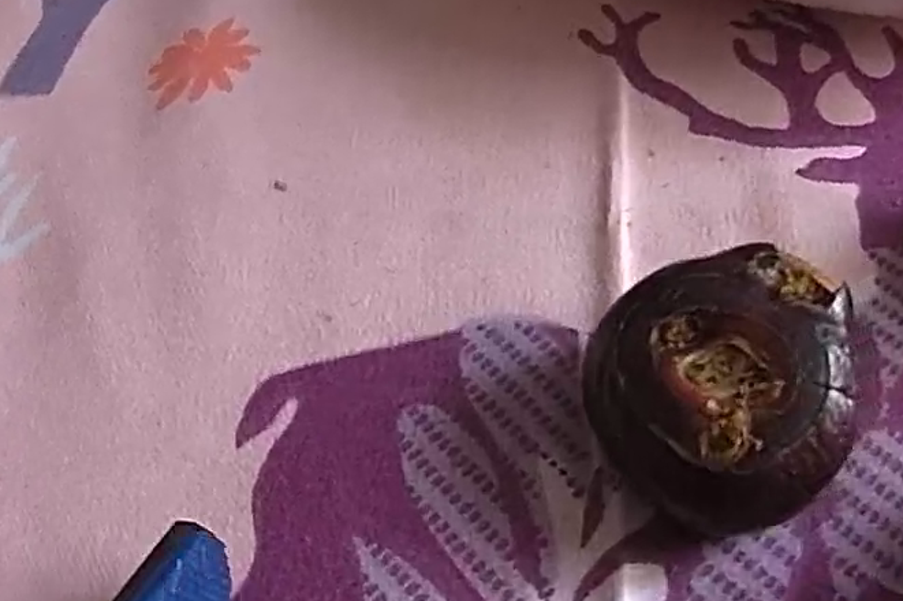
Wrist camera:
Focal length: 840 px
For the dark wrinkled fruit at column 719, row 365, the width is 4 cm.
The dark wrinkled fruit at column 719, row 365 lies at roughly 12 cm from the camera.
